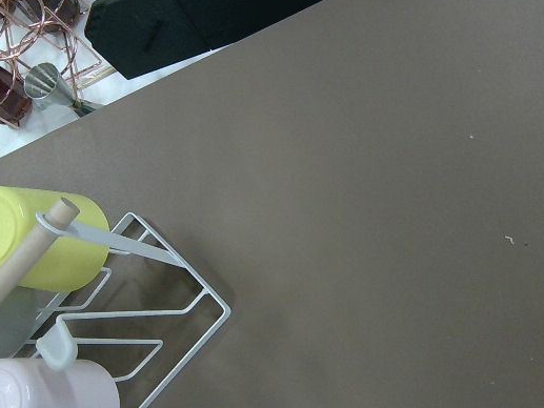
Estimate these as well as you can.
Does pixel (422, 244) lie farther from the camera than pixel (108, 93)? No
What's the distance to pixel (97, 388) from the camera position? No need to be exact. Looks like 317 millimeters.
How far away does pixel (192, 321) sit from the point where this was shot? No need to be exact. Looks like 414 millimeters.
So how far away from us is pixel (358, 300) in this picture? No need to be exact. Roughly 386 millimeters from the viewpoint.
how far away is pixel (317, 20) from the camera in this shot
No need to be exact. The depth is 454 millimeters.
